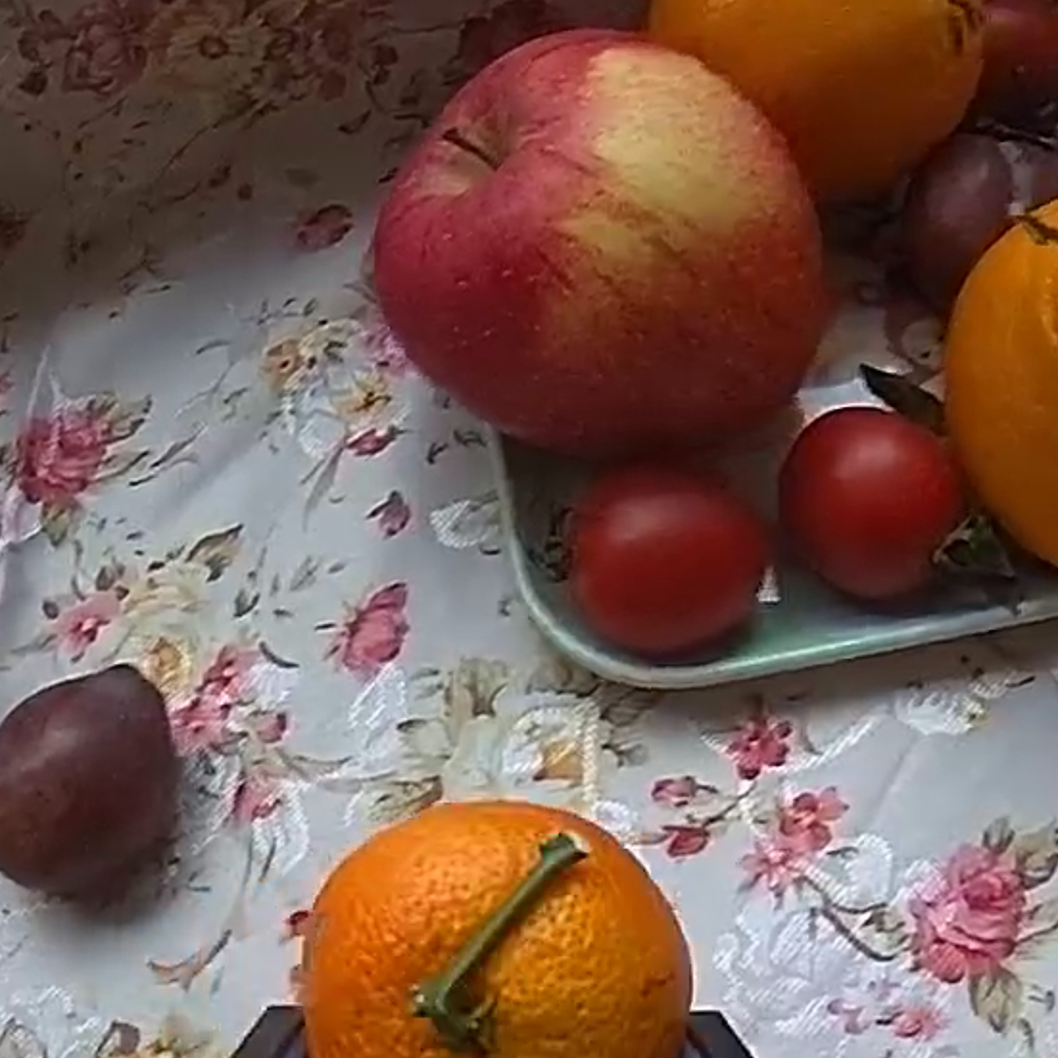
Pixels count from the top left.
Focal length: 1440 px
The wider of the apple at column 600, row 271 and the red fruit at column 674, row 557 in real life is the apple.
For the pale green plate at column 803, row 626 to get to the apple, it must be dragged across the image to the left.
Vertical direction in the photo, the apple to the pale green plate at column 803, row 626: down.
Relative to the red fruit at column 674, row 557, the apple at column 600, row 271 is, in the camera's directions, 1 centimeter to the left, 4 centimeters up and 3 centimeters back.
